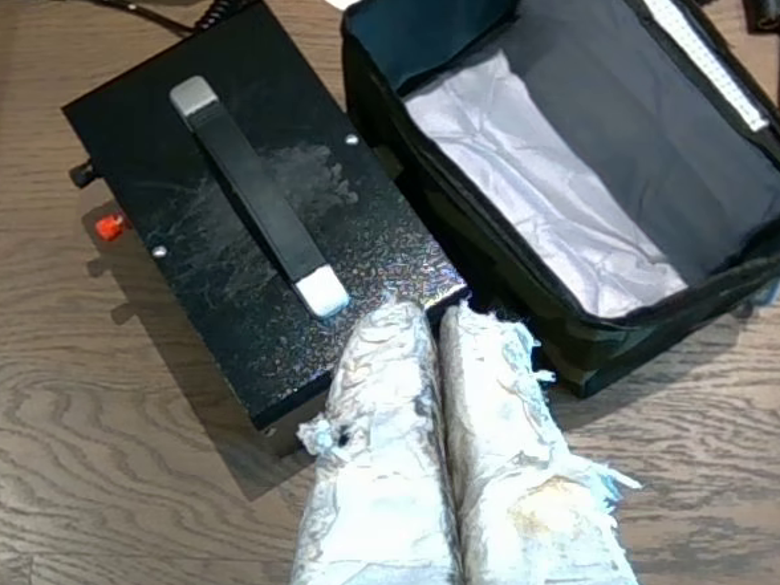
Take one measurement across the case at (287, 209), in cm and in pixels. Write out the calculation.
True span ≈ 16.0 cm
Edge pixels: (169, 283), (374, 156)
Span in the image = sqrt((374 - 169)^2 + (283 - 156)^2) = 241 px
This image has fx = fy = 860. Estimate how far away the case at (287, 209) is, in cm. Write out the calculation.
Distance from the camera = focal length * true span / span in the image = 860 * 16.0 / 241 = 57.1 cm
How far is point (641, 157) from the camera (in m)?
0.70
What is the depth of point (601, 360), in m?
0.58
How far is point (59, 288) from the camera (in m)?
0.71
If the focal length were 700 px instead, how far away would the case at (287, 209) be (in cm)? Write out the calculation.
Distance from the camera = focal length * true span / span in the image = 700 * 16.0 / 241 = 46.5 cm
